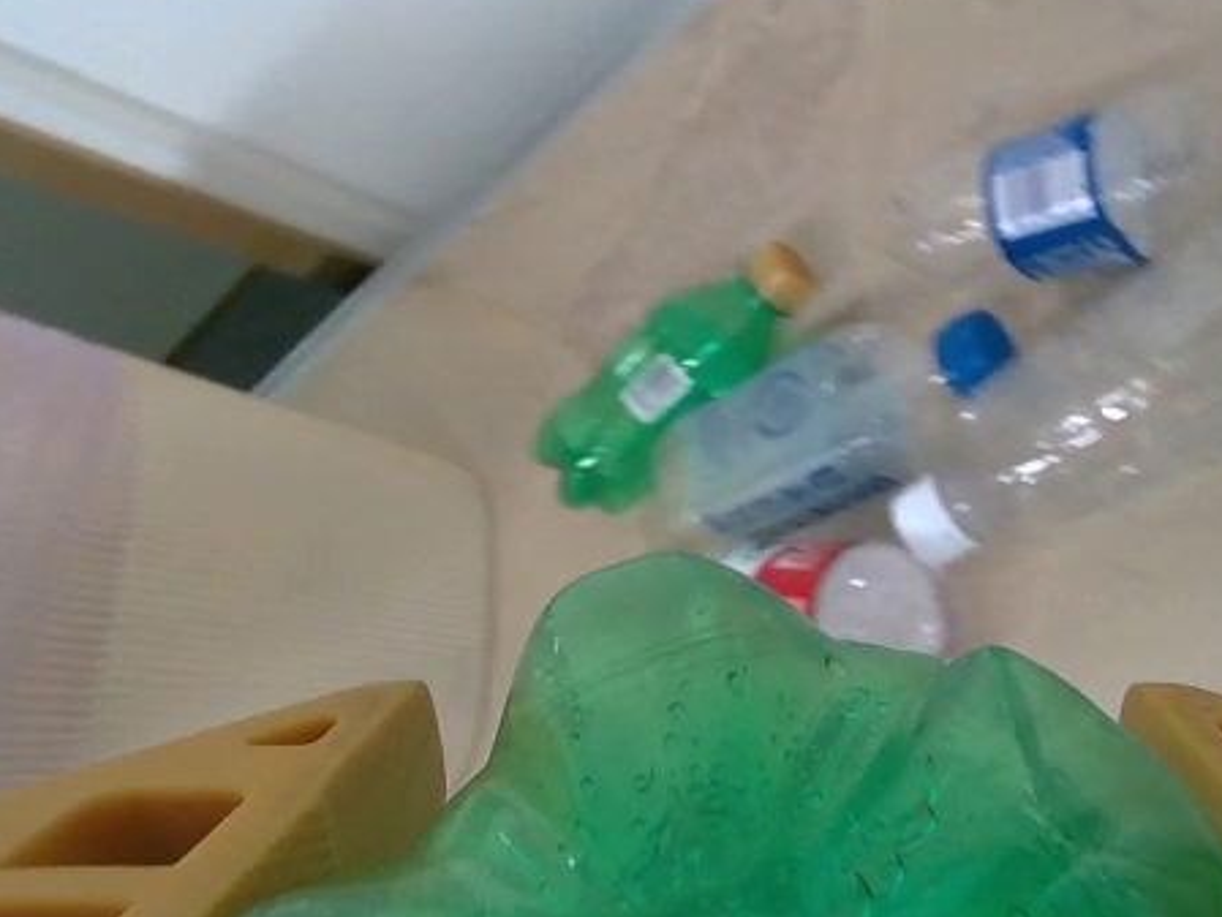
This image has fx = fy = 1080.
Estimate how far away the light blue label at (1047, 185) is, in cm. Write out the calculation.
Real size ≈ 5.1 cm
Edges: (1030, 137), (1077, 270)
Size in the image = sqrt((1077 - 1030)^2 + (270 - 137)^2) = 141 px
Depth = focal length * real size / size in the image = 1080 * 5.1 / 141 = 39.1 cm
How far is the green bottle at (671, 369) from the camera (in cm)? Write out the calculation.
Real size ≈ 4.6 cm
Edges: (634, 333), (704, 401)
Size in the image = sqrt((704 - 634)^2 + (401 - 333)^2) = 98 px
Depth = focal length * real size / size in the image = 1080 * 4.6 / 98 = 50.7 cm
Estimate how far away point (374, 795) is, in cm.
8.1
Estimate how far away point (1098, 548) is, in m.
0.38
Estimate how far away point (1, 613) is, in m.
0.41
